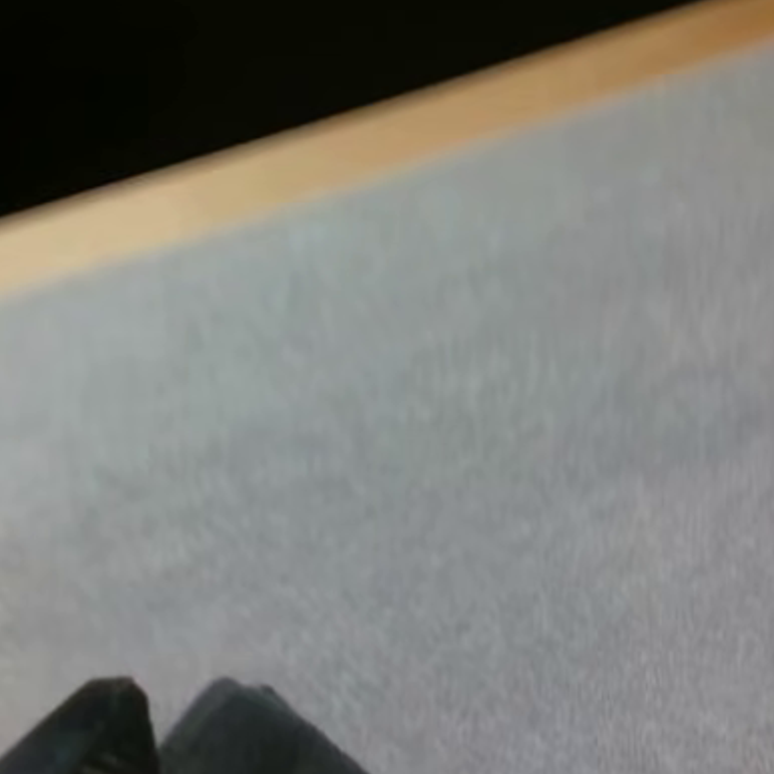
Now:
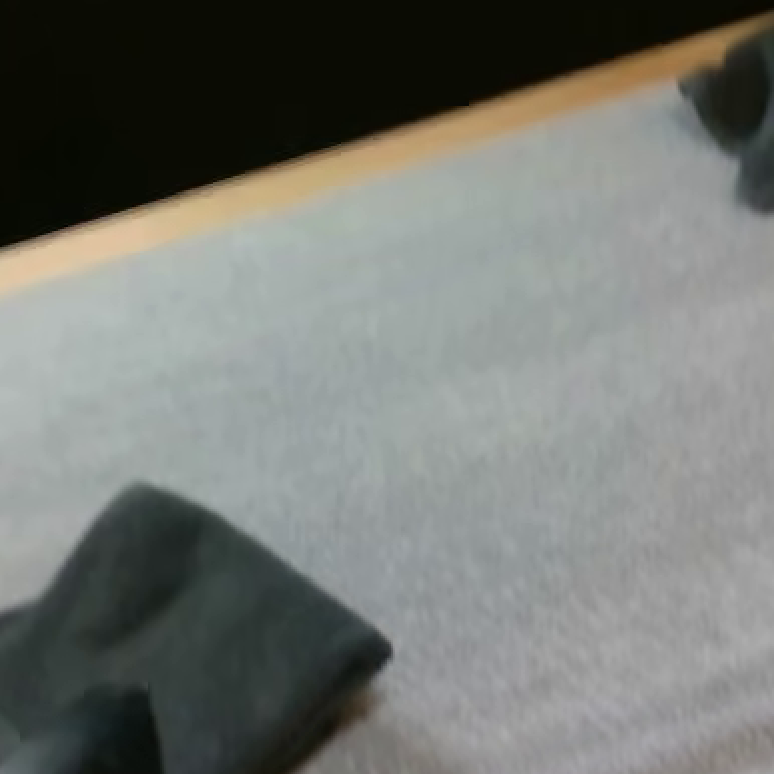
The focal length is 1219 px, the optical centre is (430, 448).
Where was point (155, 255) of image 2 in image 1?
[191, 251]
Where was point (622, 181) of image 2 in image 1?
[771, 186]
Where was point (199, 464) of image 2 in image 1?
[271, 590]
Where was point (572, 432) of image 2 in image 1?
[733, 584]
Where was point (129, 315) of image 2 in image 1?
[166, 344]
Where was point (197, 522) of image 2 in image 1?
[295, 751]
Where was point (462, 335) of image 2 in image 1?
[585, 417]
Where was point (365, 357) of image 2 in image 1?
[466, 440]
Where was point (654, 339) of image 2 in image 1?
out of view
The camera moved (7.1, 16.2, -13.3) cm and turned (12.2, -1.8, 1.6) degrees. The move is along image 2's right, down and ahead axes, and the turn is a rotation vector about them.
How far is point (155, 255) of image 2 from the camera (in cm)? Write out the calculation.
Same point in image 1: (191, 251)
Lens distortion: small
With the camera's turn undone = (191, 251) rotated by (-12.2, 1.8, -1.6) degrees = (231, 519)
Disparity in y = 519 - 255 = 264 px
Pixels from centre = 519 - 448 = 71 px
Depth = (focal length × move down - pixels from centre × move ahead) / disparity = (1219 × 16.2 - 71 × (-13.3)) / 264 = (19747.8 - (-944.3)) / 264 = 20692.1 / 264 = 78.4 cm
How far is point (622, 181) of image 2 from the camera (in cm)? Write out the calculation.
Same point in image 1: (771, 186)
Lens distortion: small
With the camera's turn undone = (771, 186) rotated by (-12.2, 1.8, -1.6) degrees = (801, 439)
Disparity in y = 439 - 181 = 258 px
Pixels from centre = 439 - 448 = -9 px
Depth = (focal length × move down - pixels from centre × move ahead) / disparity = (1219 × 16.2 - (-9) × (-13.3)) / 258 = (19747.8 - 119.7) / 258 = 19628.1 / 258 = 76.1 cm
